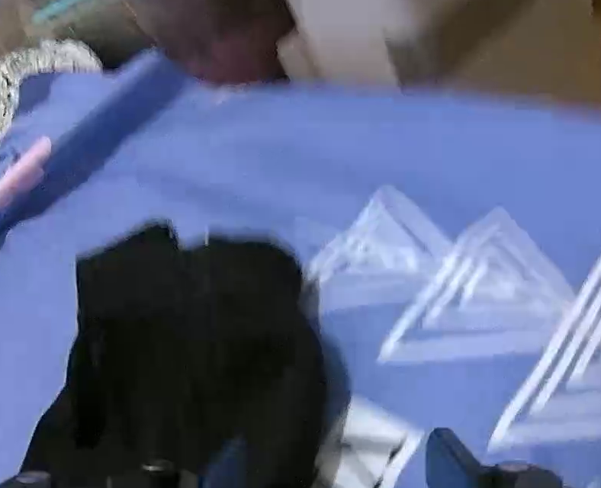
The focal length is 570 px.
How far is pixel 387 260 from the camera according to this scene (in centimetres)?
23.4

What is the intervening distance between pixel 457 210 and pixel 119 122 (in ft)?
1.148

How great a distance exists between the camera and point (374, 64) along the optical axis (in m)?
0.404

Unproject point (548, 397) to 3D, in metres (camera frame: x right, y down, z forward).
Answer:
(0.076, 0.046, 0.155)

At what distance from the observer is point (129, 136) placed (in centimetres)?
48.7

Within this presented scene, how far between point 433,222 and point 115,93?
355 millimetres

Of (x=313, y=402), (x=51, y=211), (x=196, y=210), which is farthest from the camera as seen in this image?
(x=51, y=211)

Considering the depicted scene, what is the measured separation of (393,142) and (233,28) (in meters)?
0.223

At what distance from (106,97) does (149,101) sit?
4.1 cm

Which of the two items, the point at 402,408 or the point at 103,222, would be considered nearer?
the point at 402,408

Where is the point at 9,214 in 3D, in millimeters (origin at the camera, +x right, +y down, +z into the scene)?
(-261, -32, 454)

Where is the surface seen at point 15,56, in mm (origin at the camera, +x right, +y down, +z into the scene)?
(-406, -275, 693)

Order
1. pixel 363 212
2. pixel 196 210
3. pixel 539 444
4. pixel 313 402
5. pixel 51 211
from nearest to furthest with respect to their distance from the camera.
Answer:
pixel 539 444 → pixel 313 402 → pixel 363 212 → pixel 196 210 → pixel 51 211

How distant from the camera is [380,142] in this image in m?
0.315

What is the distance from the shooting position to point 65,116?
19.37 inches

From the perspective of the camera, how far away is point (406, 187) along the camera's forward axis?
26.9 centimetres

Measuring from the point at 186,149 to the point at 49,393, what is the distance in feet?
0.722

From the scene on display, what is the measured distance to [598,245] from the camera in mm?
190

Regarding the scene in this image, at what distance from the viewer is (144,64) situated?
489mm

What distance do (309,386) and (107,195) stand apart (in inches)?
11.89

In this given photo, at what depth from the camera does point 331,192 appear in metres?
0.295

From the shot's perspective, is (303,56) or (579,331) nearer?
(579,331)

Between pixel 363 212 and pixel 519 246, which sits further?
pixel 363 212
